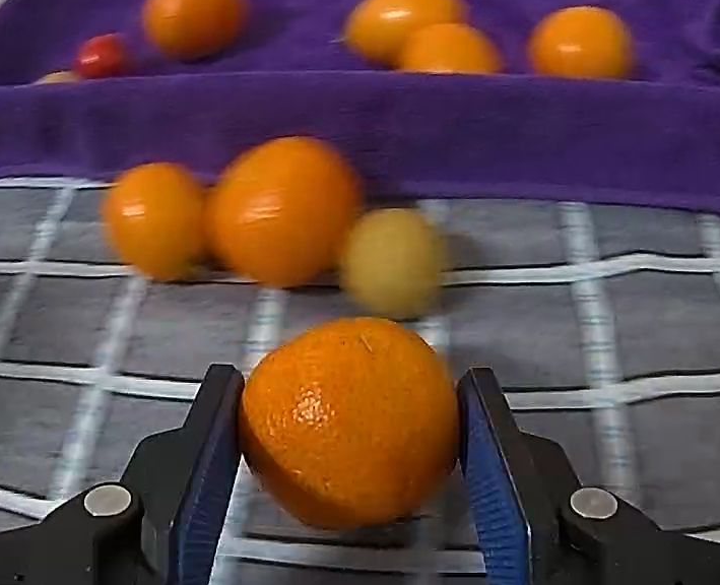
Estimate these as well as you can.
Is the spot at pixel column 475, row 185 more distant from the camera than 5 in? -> Yes.
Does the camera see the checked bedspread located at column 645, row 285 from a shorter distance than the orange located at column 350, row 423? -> No.
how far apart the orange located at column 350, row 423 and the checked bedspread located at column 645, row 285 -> I'd say 3.8 in.
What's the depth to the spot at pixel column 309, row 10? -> Around 9.9 in.
